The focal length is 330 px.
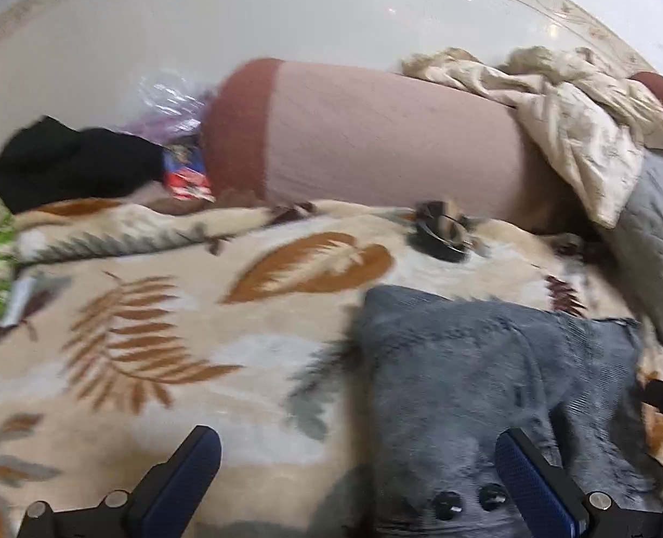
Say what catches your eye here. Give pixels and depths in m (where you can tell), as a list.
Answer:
- leaf-print blanket [176,340]: 0.227 m
- black garment [73,167]
- pink bolster [376,140]: 0.431 m
- cream sheet [566,113]: 0.389 m

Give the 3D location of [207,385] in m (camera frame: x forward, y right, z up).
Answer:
(0.199, -0.083, -0.074)

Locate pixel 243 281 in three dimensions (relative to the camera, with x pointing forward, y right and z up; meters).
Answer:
(0.293, -0.080, -0.010)

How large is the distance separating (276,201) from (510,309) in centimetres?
33.1

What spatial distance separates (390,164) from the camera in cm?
43.7

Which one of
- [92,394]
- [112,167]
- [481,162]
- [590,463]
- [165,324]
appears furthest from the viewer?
[481,162]

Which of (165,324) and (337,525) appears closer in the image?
(337,525)

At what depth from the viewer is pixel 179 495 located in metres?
0.068

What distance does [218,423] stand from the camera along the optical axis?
0.583ft

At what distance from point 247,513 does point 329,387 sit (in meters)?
0.099

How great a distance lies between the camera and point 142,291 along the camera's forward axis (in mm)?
266

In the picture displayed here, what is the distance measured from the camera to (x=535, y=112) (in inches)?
16.94

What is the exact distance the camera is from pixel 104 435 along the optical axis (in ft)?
0.501

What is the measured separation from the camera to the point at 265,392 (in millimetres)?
201

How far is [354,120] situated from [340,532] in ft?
1.481

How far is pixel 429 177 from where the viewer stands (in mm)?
446

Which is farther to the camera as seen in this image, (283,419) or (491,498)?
(283,419)

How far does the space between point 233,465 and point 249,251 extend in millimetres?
221
